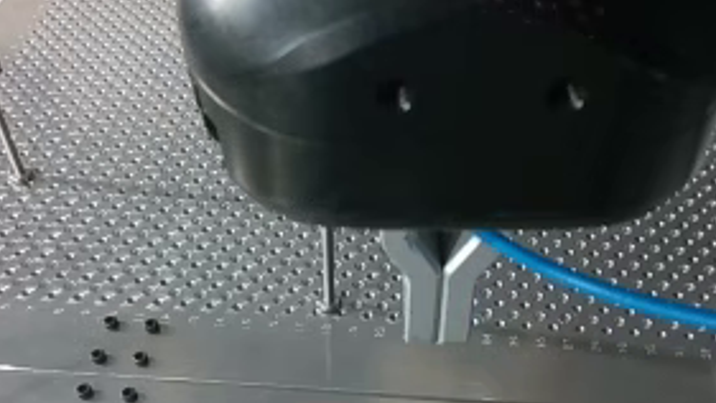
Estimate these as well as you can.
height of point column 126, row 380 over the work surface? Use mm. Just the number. 0
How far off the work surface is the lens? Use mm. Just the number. 453
